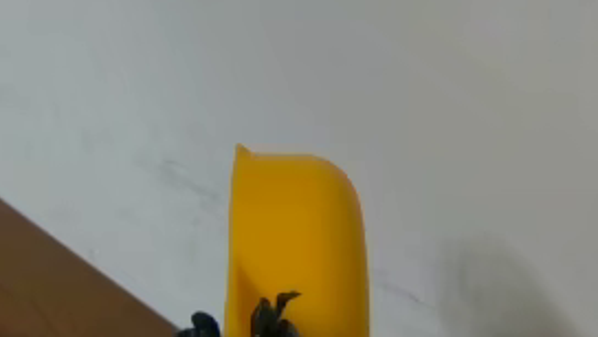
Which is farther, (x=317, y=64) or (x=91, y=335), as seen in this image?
(x=91, y=335)

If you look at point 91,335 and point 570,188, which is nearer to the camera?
point 570,188

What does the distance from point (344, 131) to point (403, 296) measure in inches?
3.30

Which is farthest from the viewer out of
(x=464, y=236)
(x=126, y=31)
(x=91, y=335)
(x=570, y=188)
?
(x=91, y=335)

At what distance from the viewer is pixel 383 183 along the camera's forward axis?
319mm

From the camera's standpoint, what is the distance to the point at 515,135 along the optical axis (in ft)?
0.863

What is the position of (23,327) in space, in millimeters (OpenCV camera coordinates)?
(-216, 124, 544)

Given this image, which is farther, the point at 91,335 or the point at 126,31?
the point at 91,335

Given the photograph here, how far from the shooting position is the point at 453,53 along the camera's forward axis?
266 mm

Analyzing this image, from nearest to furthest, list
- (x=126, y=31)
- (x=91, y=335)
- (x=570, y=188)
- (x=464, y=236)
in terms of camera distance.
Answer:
(x=570, y=188) < (x=464, y=236) < (x=126, y=31) < (x=91, y=335)

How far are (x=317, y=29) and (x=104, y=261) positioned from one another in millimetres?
352

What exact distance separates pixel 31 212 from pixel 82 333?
0.572 feet

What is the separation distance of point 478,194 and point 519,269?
3.3 centimetres

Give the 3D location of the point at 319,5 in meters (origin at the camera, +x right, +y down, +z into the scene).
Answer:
(0.008, -0.068, 0.299)

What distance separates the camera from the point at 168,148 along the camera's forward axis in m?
0.435

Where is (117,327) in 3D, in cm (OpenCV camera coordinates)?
(-13.9, 12.1, 53.9)

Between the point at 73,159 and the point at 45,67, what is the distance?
7.7cm

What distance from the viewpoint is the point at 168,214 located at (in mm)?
471

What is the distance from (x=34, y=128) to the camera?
57.1cm

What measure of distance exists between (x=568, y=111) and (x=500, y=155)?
3.3 centimetres

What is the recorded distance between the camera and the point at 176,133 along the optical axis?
0.419 m

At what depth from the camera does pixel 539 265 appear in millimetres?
282

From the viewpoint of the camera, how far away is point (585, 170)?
251 millimetres
